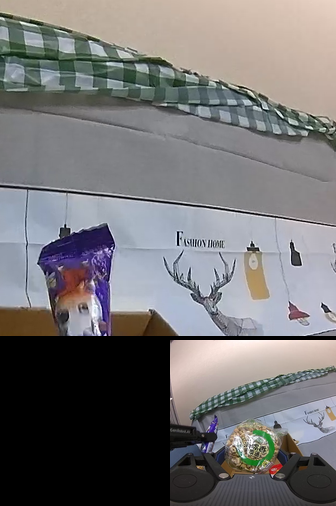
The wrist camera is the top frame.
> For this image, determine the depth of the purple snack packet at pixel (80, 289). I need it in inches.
Approximately 5.2 in.
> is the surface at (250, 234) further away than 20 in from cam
Yes.
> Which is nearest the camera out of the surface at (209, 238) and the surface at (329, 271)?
The surface at (209, 238).
